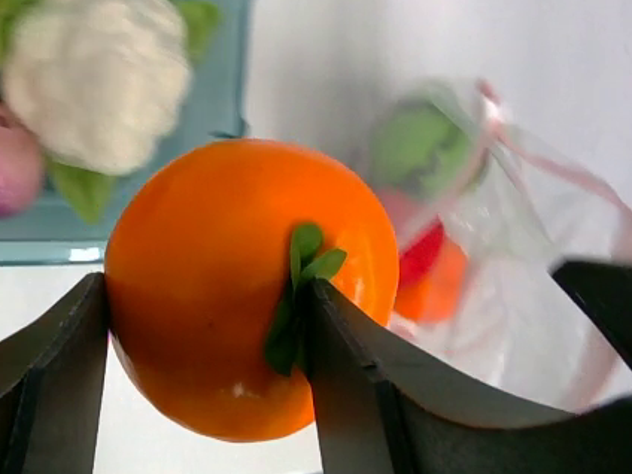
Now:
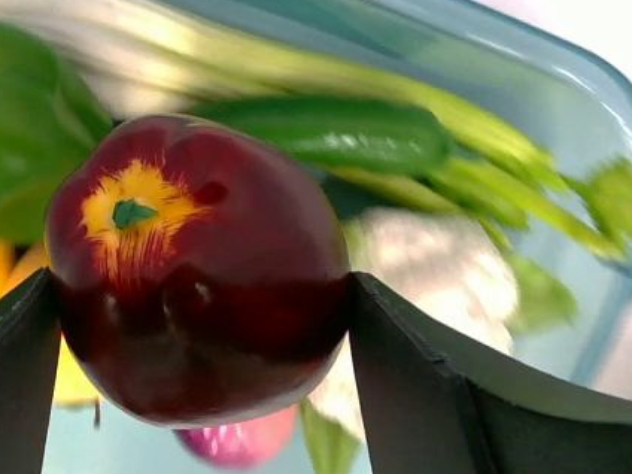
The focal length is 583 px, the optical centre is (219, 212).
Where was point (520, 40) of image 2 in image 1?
out of view
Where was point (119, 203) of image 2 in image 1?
out of view
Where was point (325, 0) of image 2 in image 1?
out of view
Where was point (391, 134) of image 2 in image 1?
out of view
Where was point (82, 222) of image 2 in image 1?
out of view
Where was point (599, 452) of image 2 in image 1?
on the gripper
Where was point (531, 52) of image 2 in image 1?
out of view
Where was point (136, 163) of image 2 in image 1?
out of view
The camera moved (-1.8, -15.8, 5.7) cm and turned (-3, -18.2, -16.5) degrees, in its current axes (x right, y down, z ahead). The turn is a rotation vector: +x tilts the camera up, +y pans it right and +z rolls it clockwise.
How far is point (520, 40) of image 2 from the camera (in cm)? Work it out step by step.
In image 1: out of view, so can't triangulate
Depth by eye ≈ 21.9 cm
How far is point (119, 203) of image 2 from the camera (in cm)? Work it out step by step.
In image 1: out of view, so can't triangulate
Depth by eye ≈ 11.8 cm
